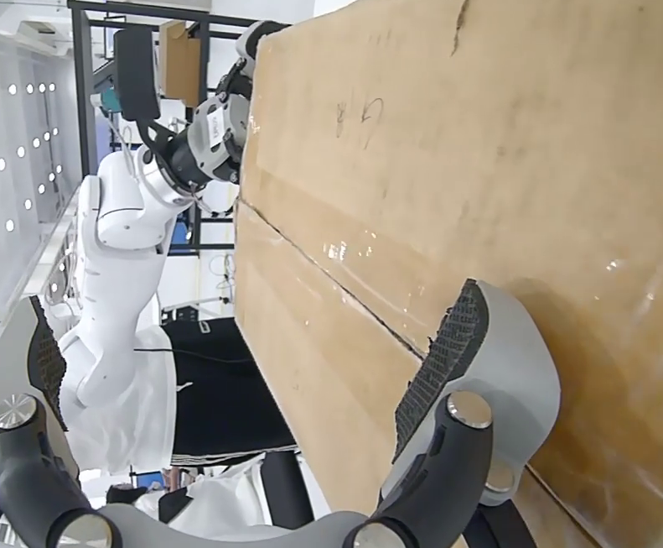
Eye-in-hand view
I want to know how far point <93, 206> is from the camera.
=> 0.383 m.
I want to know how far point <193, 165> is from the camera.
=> 0.353 m.
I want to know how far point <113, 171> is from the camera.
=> 0.383 m.
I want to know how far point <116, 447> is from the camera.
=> 0.724 m.
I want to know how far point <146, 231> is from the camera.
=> 0.399 m.
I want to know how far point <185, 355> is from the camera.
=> 0.823 m.
